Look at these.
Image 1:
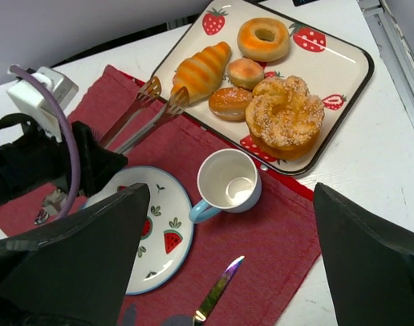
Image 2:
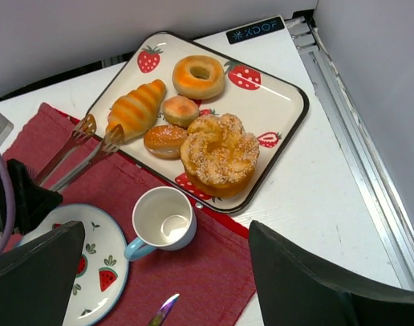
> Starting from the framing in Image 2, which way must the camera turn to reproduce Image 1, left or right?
left
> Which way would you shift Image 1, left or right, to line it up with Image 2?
left
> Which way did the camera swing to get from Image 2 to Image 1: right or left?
left
